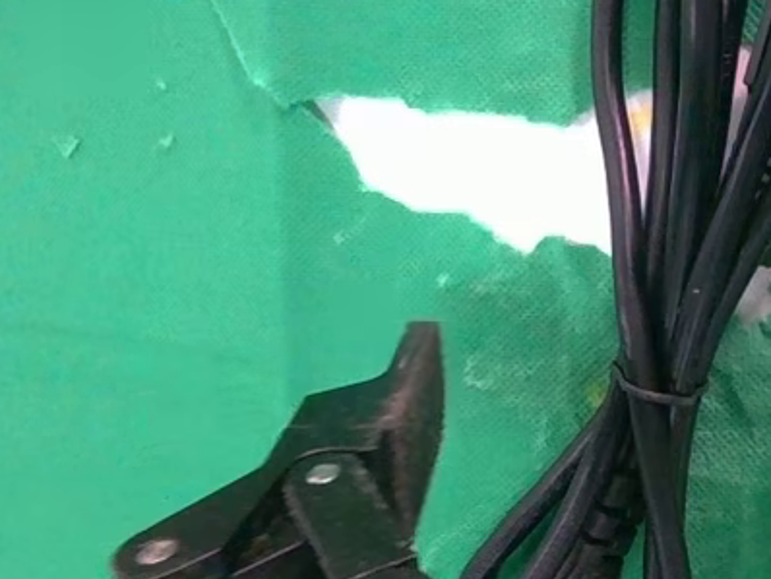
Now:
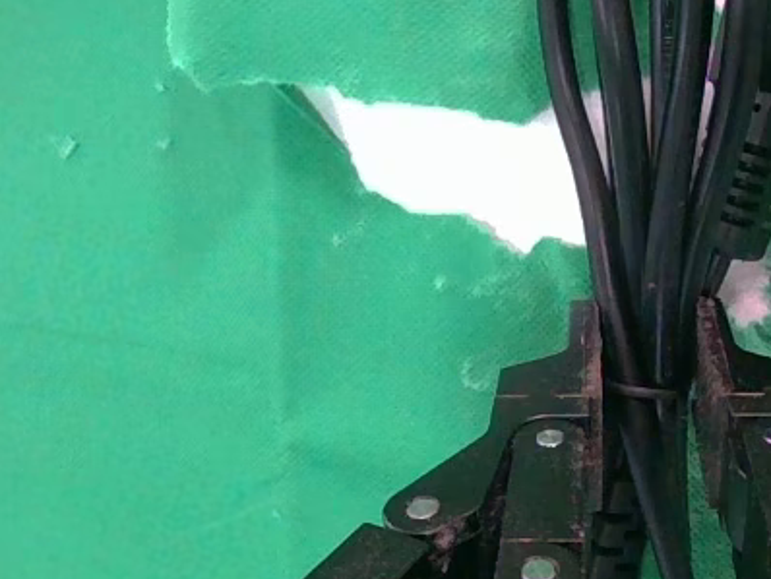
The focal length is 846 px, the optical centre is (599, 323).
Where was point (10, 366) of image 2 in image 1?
[12, 364]
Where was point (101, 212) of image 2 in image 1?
[103, 209]
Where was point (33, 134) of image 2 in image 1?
[34, 131]
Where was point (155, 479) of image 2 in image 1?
[158, 477]
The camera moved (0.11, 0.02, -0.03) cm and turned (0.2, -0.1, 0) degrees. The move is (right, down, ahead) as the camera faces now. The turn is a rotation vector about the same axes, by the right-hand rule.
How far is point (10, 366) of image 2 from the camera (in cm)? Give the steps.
Match in image 1: (12, 364)
Lens distortion: small
Corrected for the turn = (12, 364) rotated by (-0.2, 0.1, 0) degrees = (14, 367)
Disparity in x = 14 − 10 = 4 px, too small to triangulate
Depth by eye ≈ 23.9 cm
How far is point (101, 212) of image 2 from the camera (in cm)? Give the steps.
Match in image 1: (103, 209)
Lens distortion: small
Corrected for the turn = (103, 209) rotated by (-0.2, 0.1, 0) degrees = (105, 212)
Disparity in x = 105 − 101 = 4 px, too small to triangulate
Depth by eye ≈ 22.1 cm
